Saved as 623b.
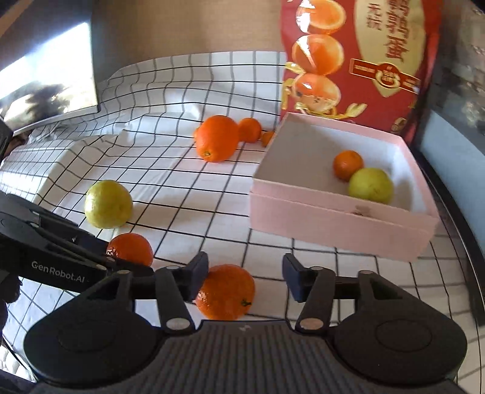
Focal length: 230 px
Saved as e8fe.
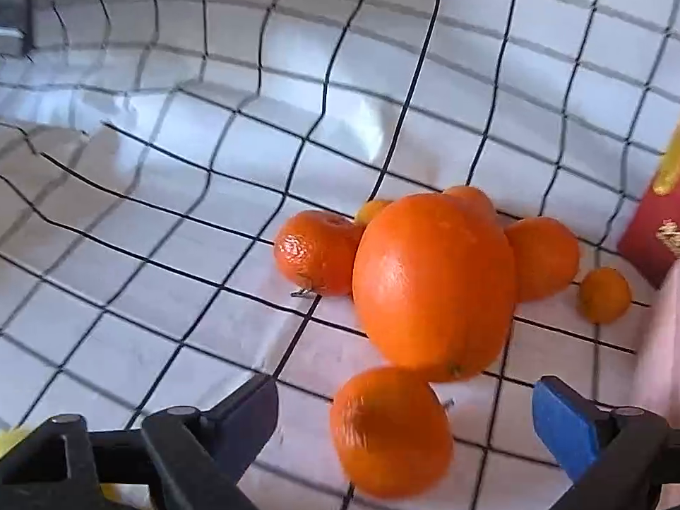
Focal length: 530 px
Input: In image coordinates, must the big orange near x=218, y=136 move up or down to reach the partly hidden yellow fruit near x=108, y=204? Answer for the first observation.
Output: Down.
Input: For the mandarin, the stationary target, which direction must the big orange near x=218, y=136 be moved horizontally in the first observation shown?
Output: Right.
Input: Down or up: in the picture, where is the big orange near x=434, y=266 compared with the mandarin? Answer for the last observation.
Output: Up.
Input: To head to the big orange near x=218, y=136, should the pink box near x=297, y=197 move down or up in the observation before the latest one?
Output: Up.
